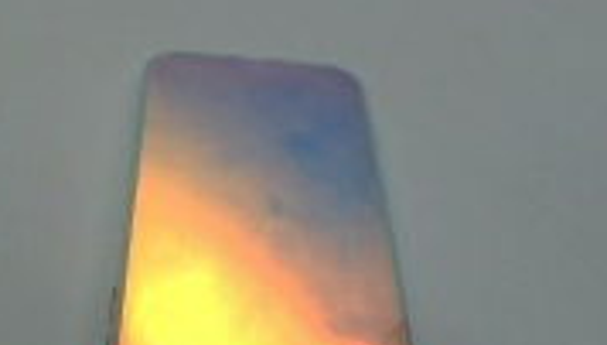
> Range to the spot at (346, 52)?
10.8 in
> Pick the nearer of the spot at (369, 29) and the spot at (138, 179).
the spot at (138, 179)
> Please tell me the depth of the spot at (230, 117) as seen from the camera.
9.1 in
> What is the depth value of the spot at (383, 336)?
7.5 in
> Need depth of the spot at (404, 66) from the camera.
10.9 in
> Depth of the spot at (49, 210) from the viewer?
8.0 in
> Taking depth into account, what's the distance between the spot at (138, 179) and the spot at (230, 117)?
1.5 in
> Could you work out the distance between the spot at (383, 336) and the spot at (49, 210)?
3.8 in
